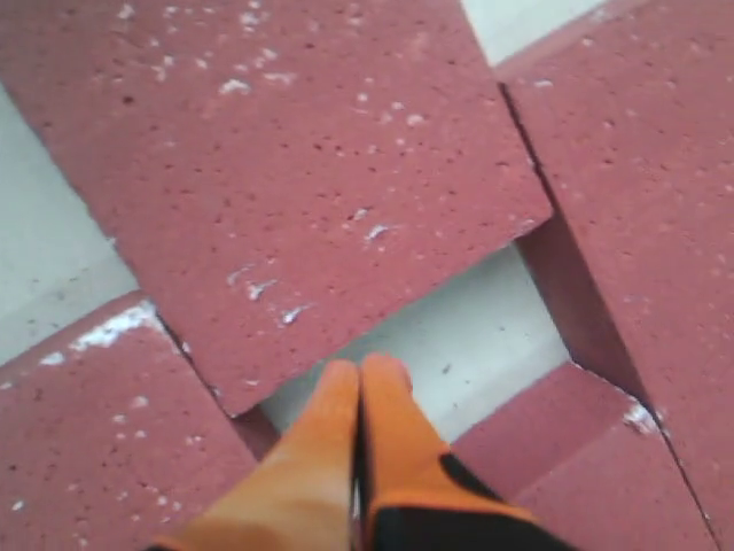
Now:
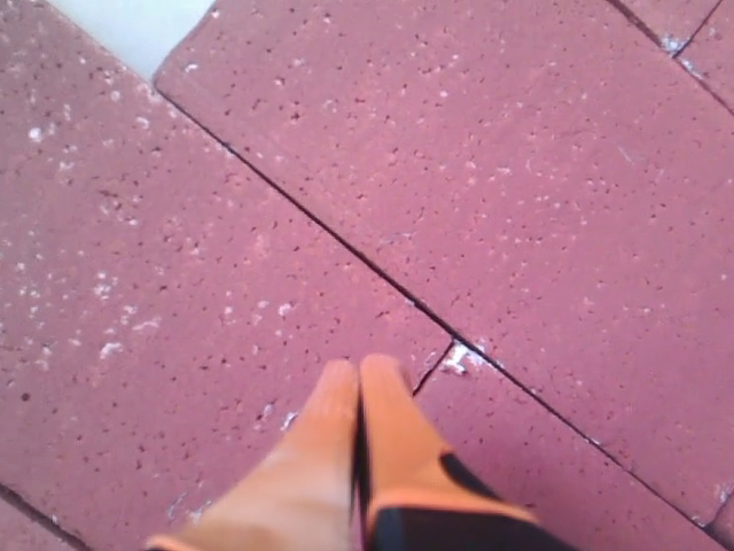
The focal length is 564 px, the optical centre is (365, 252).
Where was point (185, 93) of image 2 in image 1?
[529, 104]
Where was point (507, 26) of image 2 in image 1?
out of view
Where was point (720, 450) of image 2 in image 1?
out of view
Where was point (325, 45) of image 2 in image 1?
[658, 107]
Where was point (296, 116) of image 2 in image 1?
[608, 161]
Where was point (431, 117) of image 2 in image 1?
[710, 206]
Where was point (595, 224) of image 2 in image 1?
out of view
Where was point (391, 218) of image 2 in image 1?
[641, 282]
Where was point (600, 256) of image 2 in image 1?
out of view
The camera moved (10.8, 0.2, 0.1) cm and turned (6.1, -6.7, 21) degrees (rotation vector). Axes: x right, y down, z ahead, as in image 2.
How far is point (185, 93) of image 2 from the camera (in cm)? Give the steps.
Match in image 1: (529, 104)
Lens distortion: small
With the camera's turn undone = (529, 104) rotated by (-6.1, 6.7, -21) degrees = (541, 101)
Shift in x = 541 - 185 = 356 px
Pixels from centre = 541 - 365 = 176 px
Depth = (focal length * move right - pixels from centre * move ahead) / shift = (564 * 10.8 - 176 * 0.1) / 356 = (6091.2 - 17.6) / 356 = 6073.6 / 356 = 17.1 cm
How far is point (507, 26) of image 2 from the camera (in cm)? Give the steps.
Match in image 1: out of view, so can't triangulate
Depth ≈ 18.5 cm
